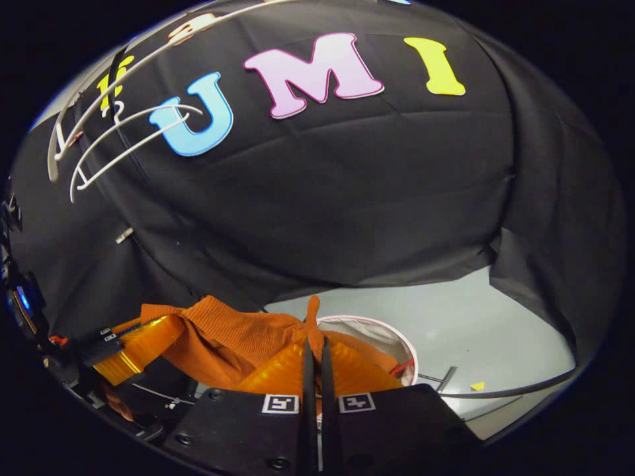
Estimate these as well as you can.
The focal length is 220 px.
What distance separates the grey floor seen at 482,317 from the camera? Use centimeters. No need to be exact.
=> about 80 cm
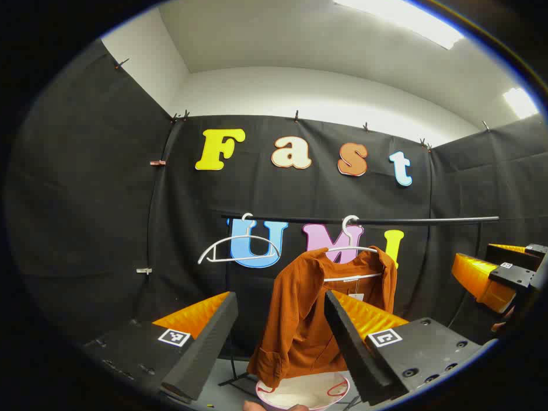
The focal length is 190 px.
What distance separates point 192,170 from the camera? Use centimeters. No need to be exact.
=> about 105 cm
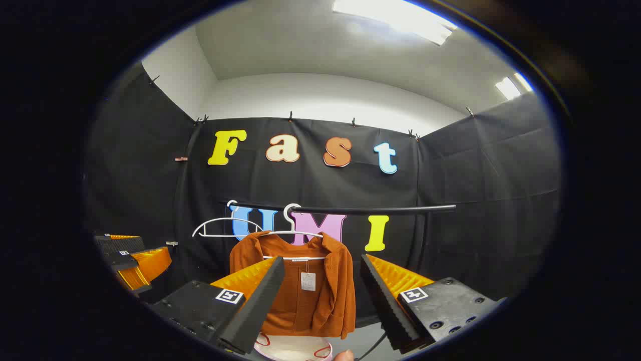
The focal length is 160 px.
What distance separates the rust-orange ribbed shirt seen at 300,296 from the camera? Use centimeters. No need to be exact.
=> about 43 cm
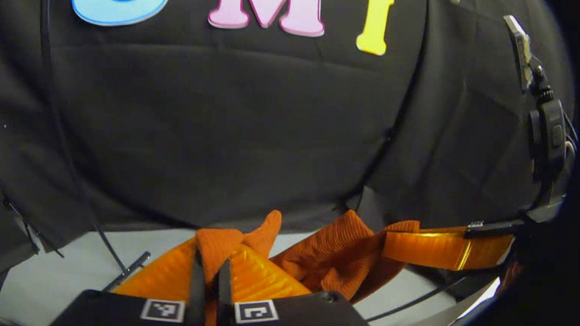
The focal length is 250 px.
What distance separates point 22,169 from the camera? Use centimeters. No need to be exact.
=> about 47 cm
